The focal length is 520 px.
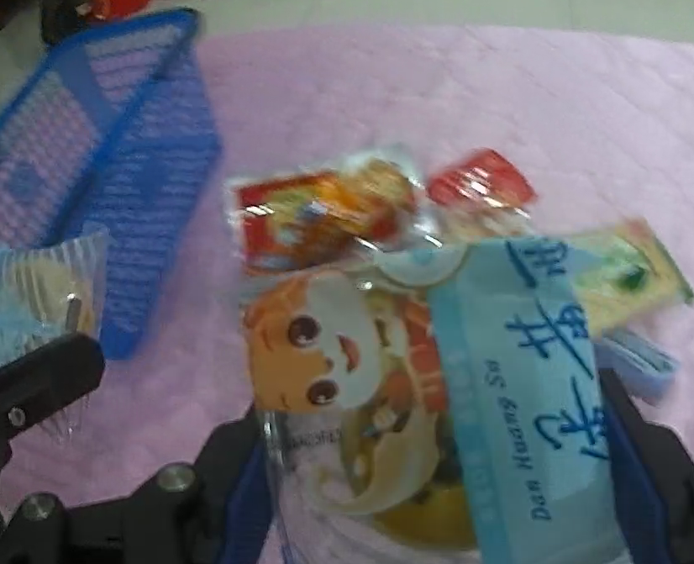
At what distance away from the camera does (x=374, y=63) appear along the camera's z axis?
465 mm

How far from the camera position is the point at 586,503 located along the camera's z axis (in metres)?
0.086

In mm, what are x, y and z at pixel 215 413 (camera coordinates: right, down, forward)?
(-84, 82, 308)

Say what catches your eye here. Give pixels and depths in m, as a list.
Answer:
- cartoon cat (355, 368): 0.099 m
- red pack (306, 218): 0.324 m
- striped bag (28, 292): 0.173 m
- small red packet (483, 179): 0.351 m
- yellow-green pack (633, 276): 0.261 m
- empty blue slotted basket (155, 192): 0.349 m

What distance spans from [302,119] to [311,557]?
40.0 cm

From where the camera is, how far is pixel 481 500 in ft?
0.298

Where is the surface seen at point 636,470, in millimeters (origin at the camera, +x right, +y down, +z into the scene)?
(50, 35, 77)

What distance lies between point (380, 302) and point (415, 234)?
0.810 ft

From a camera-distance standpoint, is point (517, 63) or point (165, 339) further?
point (517, 63)

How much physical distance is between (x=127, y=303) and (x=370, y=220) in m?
0.179

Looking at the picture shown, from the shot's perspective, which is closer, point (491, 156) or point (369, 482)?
point (369, 482)

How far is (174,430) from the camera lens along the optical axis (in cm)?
30.8

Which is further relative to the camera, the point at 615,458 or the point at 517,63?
the point at 517,63

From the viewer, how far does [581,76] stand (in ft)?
1.314

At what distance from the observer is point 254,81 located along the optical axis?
19.36 inches

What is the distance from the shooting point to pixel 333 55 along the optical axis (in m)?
0.488

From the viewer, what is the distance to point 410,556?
0.091 meters

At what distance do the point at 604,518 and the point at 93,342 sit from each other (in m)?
0.150
